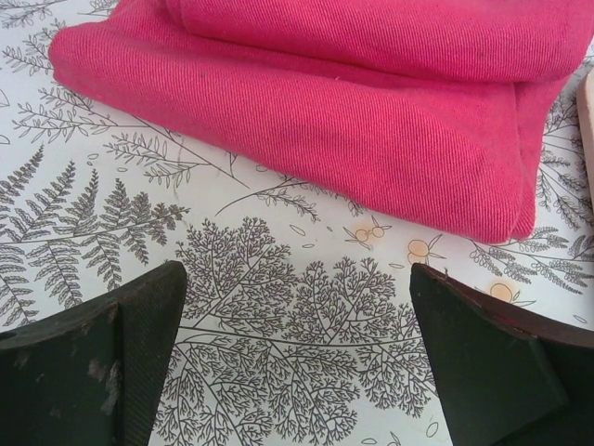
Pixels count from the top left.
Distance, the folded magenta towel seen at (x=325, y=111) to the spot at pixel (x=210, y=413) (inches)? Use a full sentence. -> As the crow flies, the folded magenta towel seen at (x=325, y=111) to the spot at pixel (x=210, y=413) is 5.8 inches.
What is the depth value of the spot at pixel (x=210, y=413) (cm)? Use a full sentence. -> The spot at pixel (x=210, y=413) lies at roughly 15.3 centimeters from the camera.
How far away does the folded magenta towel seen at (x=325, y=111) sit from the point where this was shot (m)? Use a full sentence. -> The depth of the folded magenta towel seen at (x=325, y=111) is 0.177 meters.
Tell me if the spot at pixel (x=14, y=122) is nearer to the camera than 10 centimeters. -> no
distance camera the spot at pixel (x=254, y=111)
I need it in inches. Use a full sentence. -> In this image, the depth of the spot at pixel (x=254, y=111) is roughly 6.9 inches.
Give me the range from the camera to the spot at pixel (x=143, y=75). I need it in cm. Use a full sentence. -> In camera coordinates, the spot at pixel (x=143, y=75) has a depth of 17.5 centimeters.
